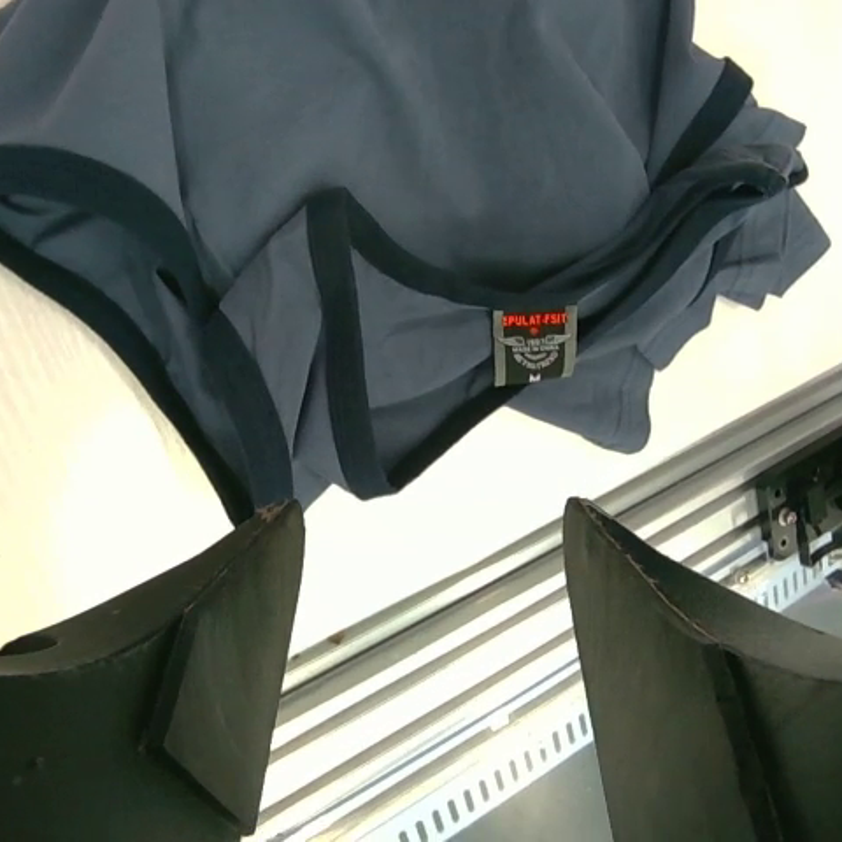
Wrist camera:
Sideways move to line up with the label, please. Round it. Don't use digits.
five centimetres right

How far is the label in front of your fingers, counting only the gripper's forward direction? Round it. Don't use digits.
sixteen centimetres

